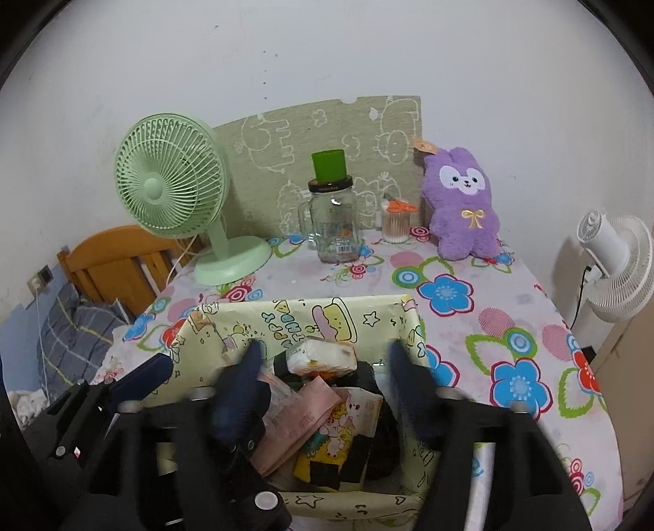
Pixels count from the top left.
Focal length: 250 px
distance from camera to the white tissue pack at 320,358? That's 0.171 meters.
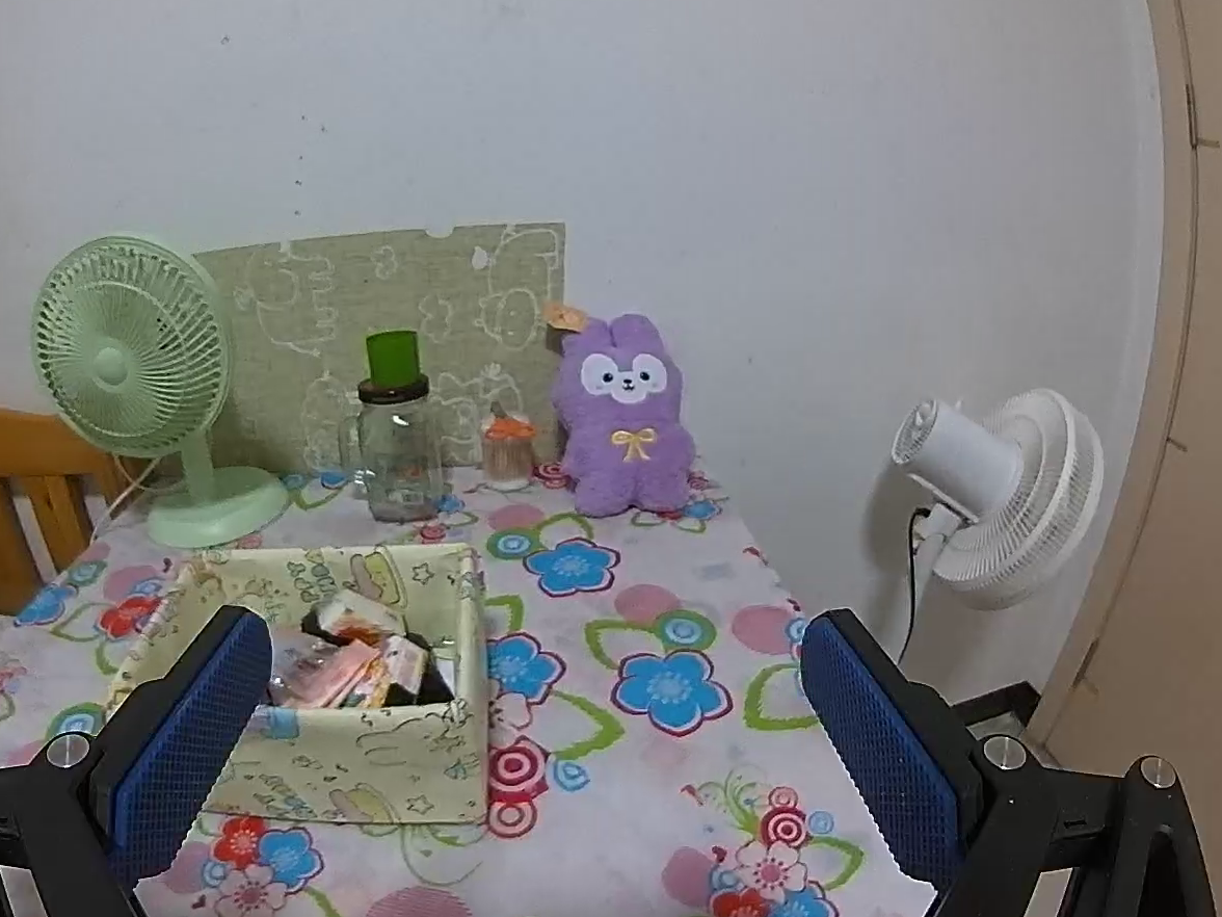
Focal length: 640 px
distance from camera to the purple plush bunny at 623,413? That's 0.634 meters.
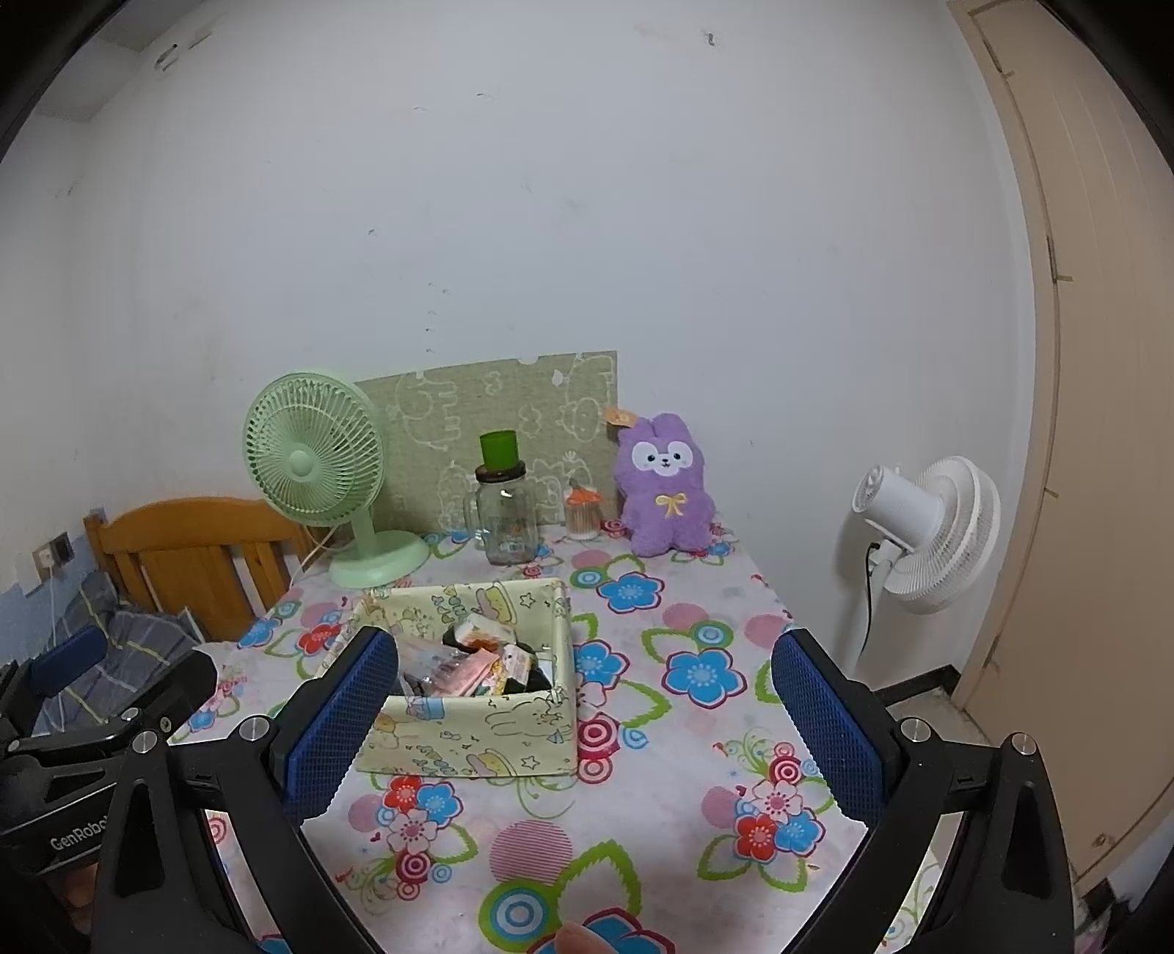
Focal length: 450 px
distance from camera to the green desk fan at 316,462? That's 0.493 meters.
